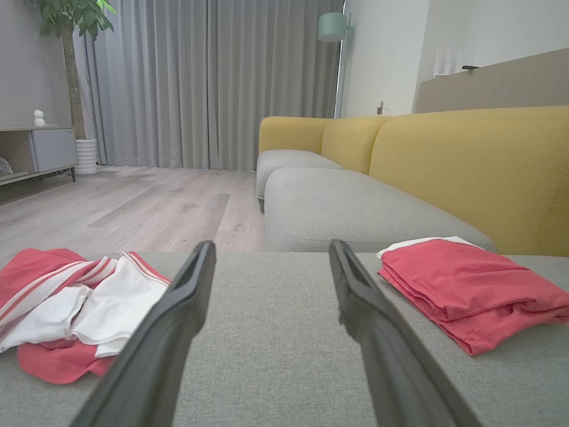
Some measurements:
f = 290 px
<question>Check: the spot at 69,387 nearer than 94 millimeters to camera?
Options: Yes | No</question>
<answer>No</answer>
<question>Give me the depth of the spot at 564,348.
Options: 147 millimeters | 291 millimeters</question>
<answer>291 millimeters</answer>
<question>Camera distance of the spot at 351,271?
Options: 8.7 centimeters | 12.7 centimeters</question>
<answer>8.7 centimeters</answer>
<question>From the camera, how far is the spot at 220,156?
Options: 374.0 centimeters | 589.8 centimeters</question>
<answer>374.0 centimeters</answer>
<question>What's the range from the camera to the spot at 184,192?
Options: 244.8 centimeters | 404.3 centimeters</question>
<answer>244.8 centimeters</answer>
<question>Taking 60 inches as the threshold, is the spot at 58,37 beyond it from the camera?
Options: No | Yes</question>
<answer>Yes</answer>
